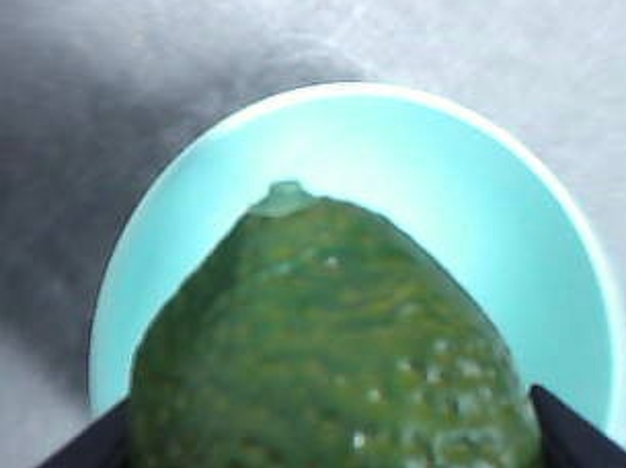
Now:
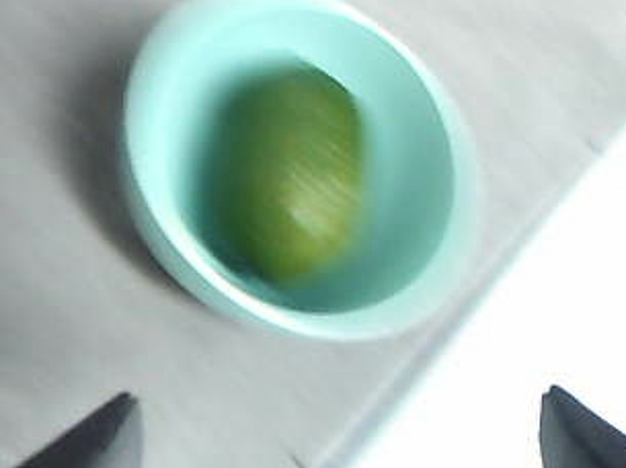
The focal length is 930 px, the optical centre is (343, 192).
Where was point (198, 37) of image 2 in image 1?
[177, 200]
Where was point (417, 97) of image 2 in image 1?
[526, 188]
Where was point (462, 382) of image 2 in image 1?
out of view
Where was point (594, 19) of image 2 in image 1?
out of view
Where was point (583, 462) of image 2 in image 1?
on the gripper
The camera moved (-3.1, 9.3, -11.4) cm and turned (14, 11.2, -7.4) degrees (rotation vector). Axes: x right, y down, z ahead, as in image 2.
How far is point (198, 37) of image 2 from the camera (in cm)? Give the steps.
In image 1: (177, 200)
Lens distortion: small
Without the rotation = (177, 200) rotated by (-14, -11.2, 7.4) degrees = (-44, 403)
Shift in y = 403 − 37 = 366 px
Pixels from centre = 403 − 192 = 211 px
Depth = (focal length × move down − pixels from centre × move ahead) / shift = (930 × 9.3 − 211 × (-11.4)) / 366 = (8649 − (-2405.4)) / 366 = 11054.4 / 366 = 30.2 cm
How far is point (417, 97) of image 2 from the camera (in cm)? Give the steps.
In image 1: (526, 188)
Lens distortion: small
Without the rotation = (526, 188) rotated by (-14, -11.2, 7.4) degrees = (328, 430)
Shift in y = 430 − 97 = 333 px
Pixels from centre = 430 − 192 = 238 px
Depth = (focal length × move down − pixels from centre × move ahead) / shift = (930 × 9.3 − 238 × (-11.4)) / 333 = (8649 − (-2713.2)) / 333 = 11362.2 / 333 = 34.1 cm
